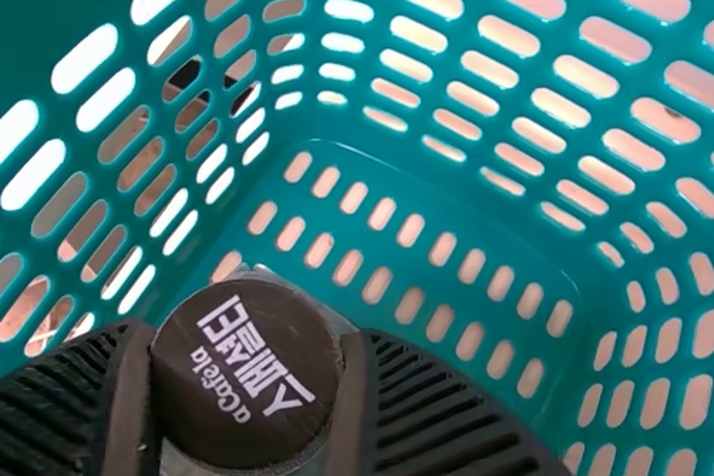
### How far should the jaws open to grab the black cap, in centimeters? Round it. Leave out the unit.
4

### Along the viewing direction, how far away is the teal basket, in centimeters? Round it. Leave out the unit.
27

